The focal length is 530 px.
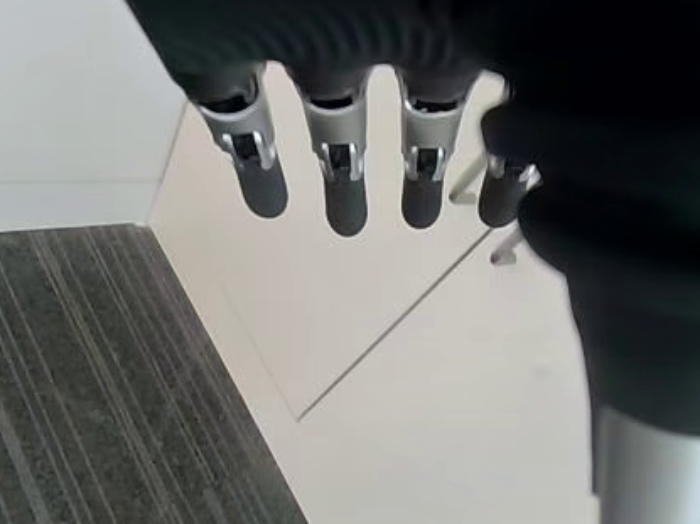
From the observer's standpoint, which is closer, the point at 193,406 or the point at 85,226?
the point at 193,406

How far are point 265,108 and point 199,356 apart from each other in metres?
0.678

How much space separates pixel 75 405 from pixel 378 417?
36.7 cm

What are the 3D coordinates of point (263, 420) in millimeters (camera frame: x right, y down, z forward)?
(-122, 224, 734)

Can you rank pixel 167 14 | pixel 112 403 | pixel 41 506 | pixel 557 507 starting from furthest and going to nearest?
pixel 112 403, pixel 41 506, pixel 557 507, pixel 167 14

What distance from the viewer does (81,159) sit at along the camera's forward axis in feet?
2.433

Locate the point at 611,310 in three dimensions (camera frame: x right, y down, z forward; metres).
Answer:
(0.031, 0.006, 0.058)

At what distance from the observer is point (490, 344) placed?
0.434 meters

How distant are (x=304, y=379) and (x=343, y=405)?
7.3cm

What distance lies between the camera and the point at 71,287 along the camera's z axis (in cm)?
75.0

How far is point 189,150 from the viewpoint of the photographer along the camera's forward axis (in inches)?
30.28

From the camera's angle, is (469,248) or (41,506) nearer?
(469,248)

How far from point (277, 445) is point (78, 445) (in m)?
0.233

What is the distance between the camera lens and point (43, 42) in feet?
1.980

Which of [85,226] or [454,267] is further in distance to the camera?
[85,226]

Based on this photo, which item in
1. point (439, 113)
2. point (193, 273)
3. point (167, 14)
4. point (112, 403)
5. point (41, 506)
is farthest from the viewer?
point (193, 273)

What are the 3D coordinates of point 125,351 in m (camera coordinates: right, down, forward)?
(-0.293, 0.121, 0.722)

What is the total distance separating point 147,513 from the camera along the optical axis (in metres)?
0.603

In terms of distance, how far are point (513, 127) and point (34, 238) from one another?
834mm

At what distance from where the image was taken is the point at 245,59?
8.8cm

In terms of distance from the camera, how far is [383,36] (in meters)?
0.076

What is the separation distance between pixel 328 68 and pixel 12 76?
650 mm

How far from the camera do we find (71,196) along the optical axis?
2.565ft
